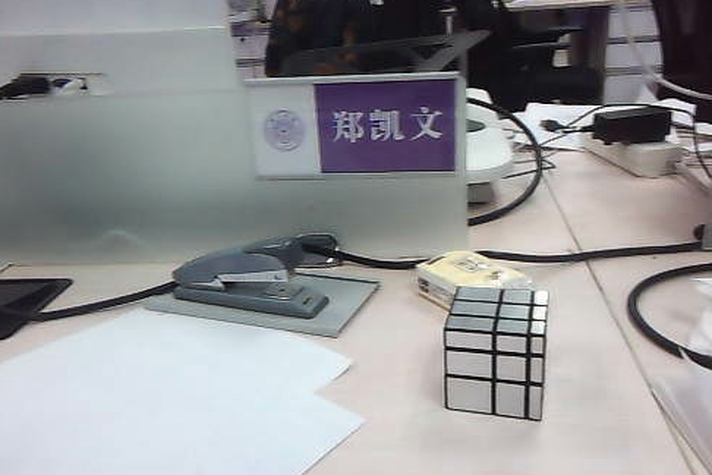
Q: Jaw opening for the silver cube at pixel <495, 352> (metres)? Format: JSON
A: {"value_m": 0.058}
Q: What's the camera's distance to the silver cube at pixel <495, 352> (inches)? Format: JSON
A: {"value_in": 15.1}
